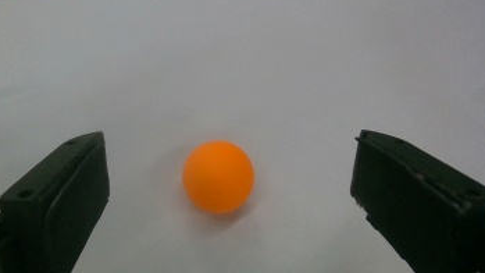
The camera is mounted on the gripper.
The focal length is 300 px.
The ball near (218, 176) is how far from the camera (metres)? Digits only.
0.156
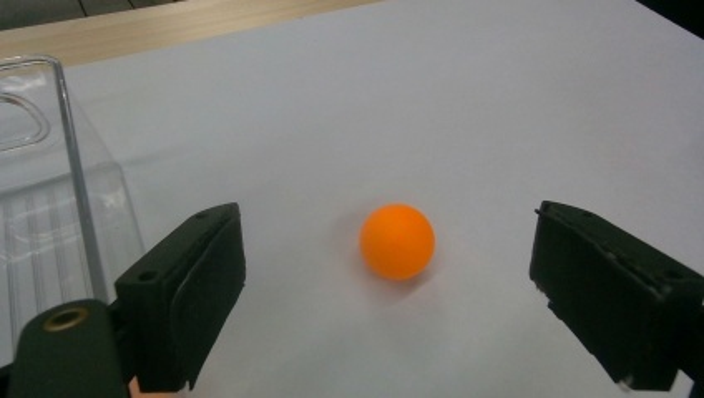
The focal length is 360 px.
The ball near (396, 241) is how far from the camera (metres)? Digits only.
0.179
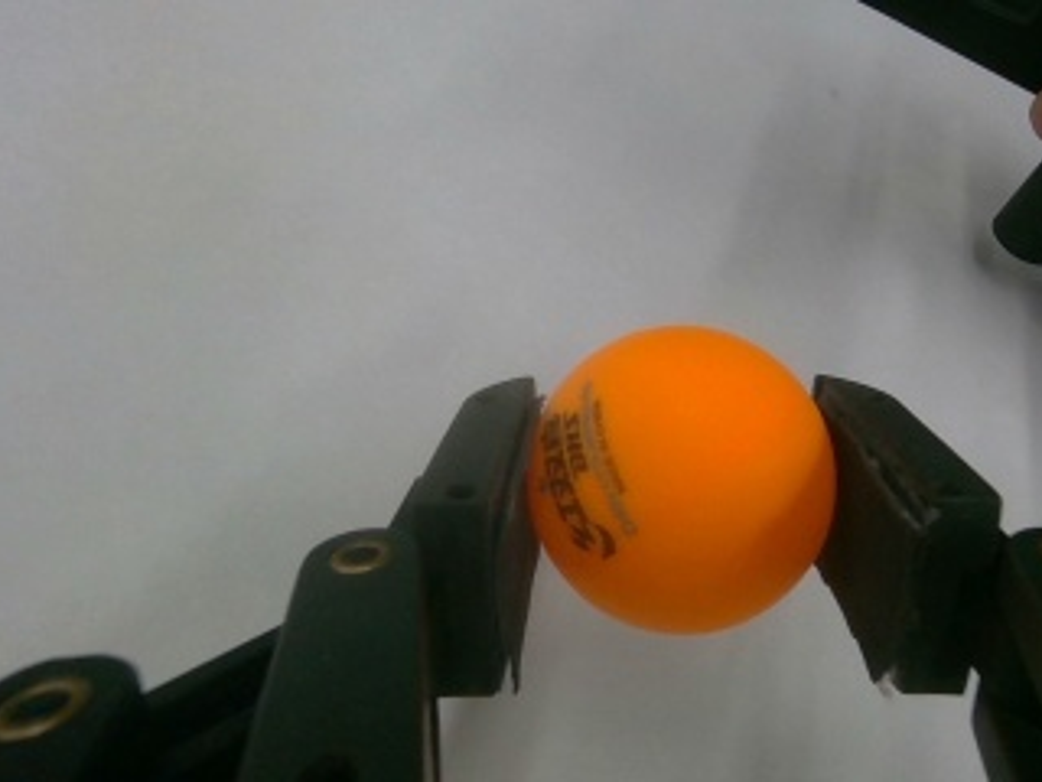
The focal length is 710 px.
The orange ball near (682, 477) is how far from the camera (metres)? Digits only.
0.069
